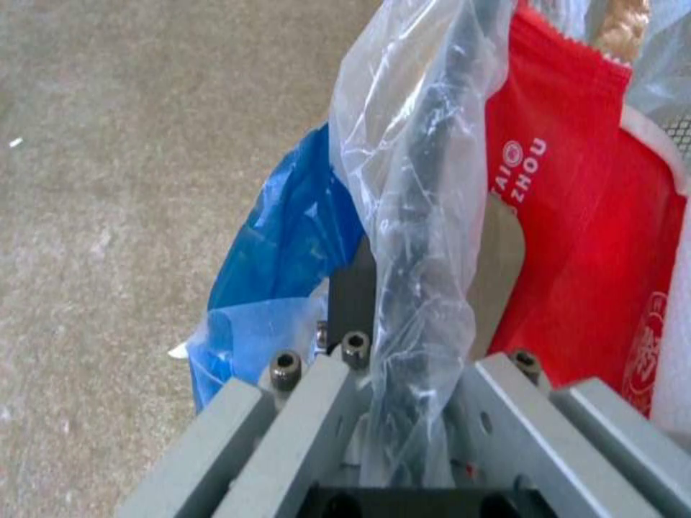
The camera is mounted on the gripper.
[request] How far off is the spot at (101, 192) from whoever took this picture?
A: 41.5 centimeters
B: 24.4 centimeters
C: 70.5 centimeters
[reply] A
[request] I'd like the distance from the camera to the spot at (173, 195).
A: 42.9 centimeters
B: 85.6 centimeters
[reply] A
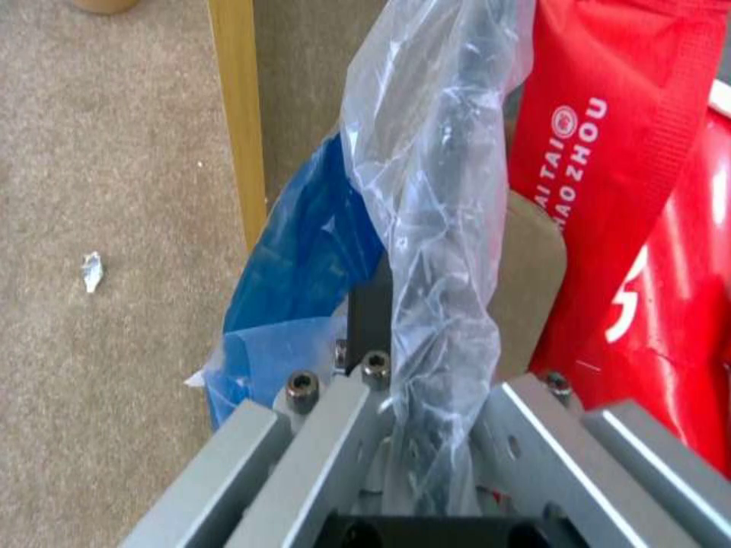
[request] How far off is the spot at (125, 239) from whoever took this picture?
A: 16.4 centimeters
B: 70.5 centimeters
C: 26.7 centimeters
D: 43.4 centimeters
[reply] D
[request] I'd like the distance from the camera to the small scrap at (91, 269).
A: 41.6 centimeters
B: 21.6 centimeters
[reply] A
